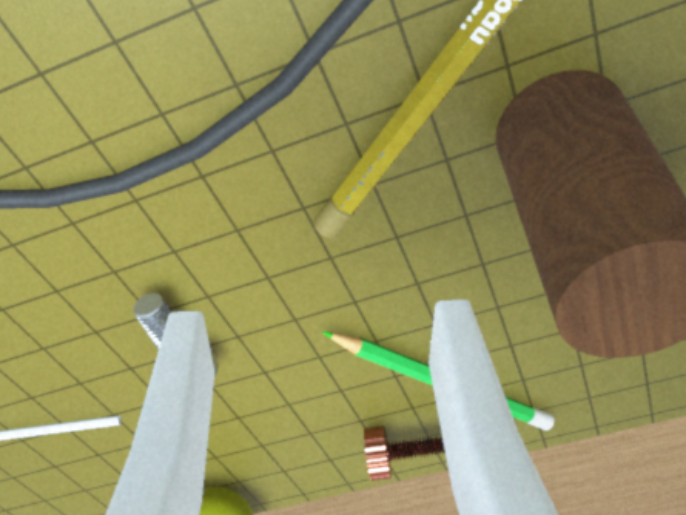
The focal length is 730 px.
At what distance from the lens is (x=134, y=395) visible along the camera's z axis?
0.318 meters

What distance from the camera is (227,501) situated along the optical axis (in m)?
0.352

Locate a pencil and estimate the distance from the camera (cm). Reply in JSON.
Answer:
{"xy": [455, 57], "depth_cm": 20.6}

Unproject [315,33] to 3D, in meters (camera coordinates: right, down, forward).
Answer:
(-0.008, -0.062, 0.205)

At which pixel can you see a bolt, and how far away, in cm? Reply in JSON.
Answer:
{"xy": [387, 452], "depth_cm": 33.1}

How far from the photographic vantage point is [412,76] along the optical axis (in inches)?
8.64

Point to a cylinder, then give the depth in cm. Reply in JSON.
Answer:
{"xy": [606, 219], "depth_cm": 17.4}

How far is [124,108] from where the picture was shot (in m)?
0.222

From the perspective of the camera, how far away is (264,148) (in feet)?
0.768

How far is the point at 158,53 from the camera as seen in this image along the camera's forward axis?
210 millimetres

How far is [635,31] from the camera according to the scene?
213 mm

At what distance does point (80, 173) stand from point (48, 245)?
0.036m

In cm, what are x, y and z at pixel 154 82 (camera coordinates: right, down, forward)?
(-5.6, -5.2, 21.7)

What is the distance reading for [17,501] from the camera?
1.233 ft
